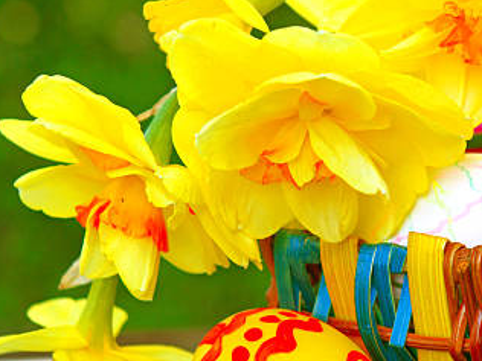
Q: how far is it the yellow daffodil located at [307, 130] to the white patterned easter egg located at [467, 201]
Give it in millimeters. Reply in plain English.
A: 58 mm
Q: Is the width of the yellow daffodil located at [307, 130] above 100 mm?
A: no
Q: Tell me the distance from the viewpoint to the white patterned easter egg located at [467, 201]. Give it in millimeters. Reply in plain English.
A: Roughly 537 mm from the viewpoint.
